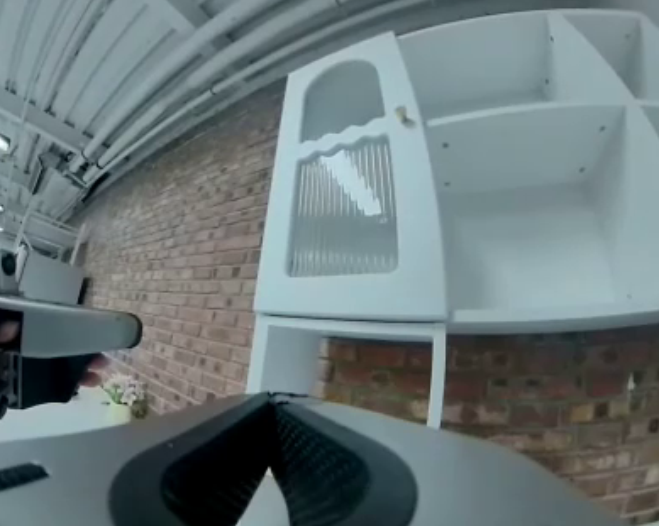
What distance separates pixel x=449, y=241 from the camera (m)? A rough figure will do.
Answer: 0.58
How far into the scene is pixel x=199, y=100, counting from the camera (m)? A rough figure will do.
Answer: 1.25
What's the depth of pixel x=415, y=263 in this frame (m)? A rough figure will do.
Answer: 0.34
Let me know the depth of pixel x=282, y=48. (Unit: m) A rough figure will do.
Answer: 1.04
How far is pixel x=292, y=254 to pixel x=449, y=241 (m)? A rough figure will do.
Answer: 0.37
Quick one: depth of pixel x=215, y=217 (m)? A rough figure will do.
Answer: 1.05
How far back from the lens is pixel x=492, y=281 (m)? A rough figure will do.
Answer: 0.52
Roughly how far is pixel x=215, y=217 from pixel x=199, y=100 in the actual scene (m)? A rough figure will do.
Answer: 0.85
